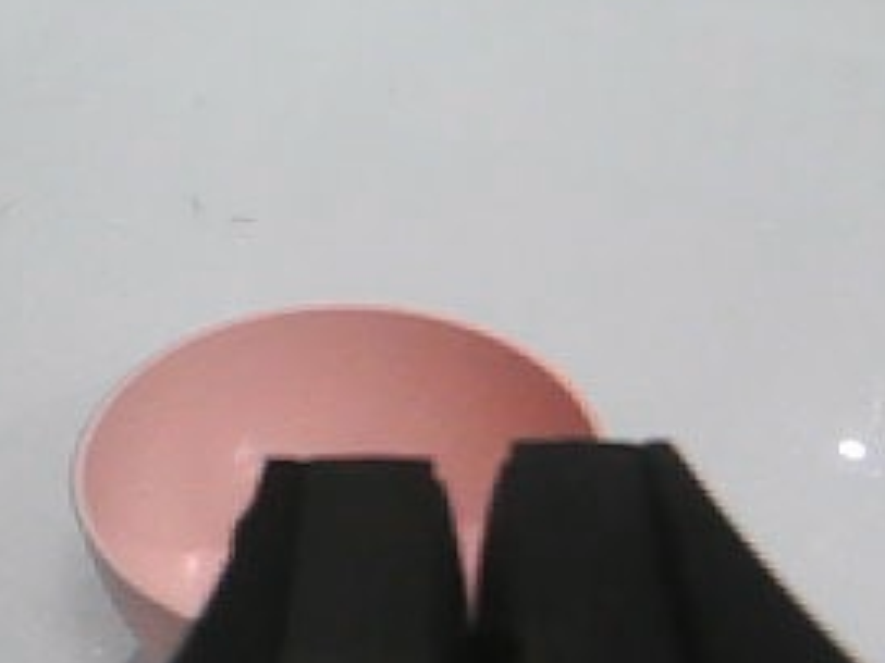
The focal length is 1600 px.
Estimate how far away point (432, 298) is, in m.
0.57
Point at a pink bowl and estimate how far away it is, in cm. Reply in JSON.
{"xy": [298, 380], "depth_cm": 44.6}
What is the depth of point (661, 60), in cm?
76.6
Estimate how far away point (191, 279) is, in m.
0.58
